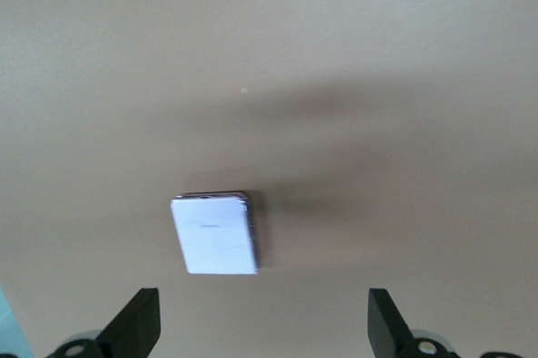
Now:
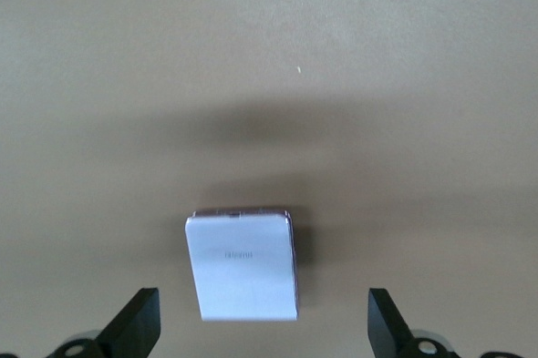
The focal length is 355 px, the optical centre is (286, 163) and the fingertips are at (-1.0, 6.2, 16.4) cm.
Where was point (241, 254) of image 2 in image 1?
[211, 225]
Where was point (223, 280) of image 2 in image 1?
[201, 244]
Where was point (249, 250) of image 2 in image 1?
[217, 223]
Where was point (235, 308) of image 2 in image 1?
[211, 265]
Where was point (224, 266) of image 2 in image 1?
[201, 234]
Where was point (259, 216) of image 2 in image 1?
[222, 198]
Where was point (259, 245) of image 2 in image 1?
[223, 219]
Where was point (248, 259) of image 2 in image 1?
[216, 229]
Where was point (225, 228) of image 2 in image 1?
[199, 206]
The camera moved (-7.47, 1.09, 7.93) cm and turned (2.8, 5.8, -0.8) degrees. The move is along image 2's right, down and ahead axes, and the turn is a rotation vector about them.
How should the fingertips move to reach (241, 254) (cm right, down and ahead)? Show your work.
Match in image 1: (211, 225)
Lens distortion: small
Without the rotation = (211, 225) rotated by (-2.8, -5.8, 0.8) degrees = (171, 244)
Shift in x = 171 - 241 = -70 px
Pixels from centre = 171 - 286 = -115 px
Depth = (focal length * move right - pixels from centre * move ahead) / shift = (355 * (-7.47) - (-115) * 7.93) / (-70) = (-2651.85 - (-911.95)) / (-70) = -1739.9 / (-70) = 24.9 cm
Right of the camera = (x - centre x) * depth / focal length = (241 - 286) * 24.9 / 355 = -3.2 cm
Down from the camera = (y - centre y) * depth / focal length = (254 - 163) * 24.9 / 355 = 6.4 cm
From the fingertips = (right, down, depth) - fingertips = (-3.2, 6.4, 24.9) - (-1.0, 6.2, 16.4) = (-2.2, 0.2, 8.5) cm
If I closed now, would that point be between the fingertips? no
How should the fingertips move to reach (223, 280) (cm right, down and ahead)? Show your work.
Match in image 1: (201, 244)
Lens distortion: small
Without the rotation = (201, 244) rotated by (-2.8, -5.8, 0.8) degrees = (159, 264)
Shift in x = 159 - 223 = -64 px
Pixels from centre = 159 - 286 = -127 px
Depth = (focal length * move right - pixels from centre * move ahead) / shift = (355 * (-7.47) - (-127) * 7.93) / (-64) = (-2651.85 - (-1007.11)) / (-64) = -1644.74 / (-64) = 25.7 cm
Right of the camera = (x - centre x) * depth / focal length = (223 - 286) * 25.7 / 355 = -4.6 cm
Down from the camera = (y - centre y) * depth / focal length = (280 - 163) * 25.7 / 355 = 8.5 cm
From the fingertips = (right, down, depth) - fingertips = (-4.6, 8.5, 25.7) - (-1.0, 6.2, 16.4) = (-3.6, 2.3, 9.3) cm
If I closed now, would that point be between the fingertips? no
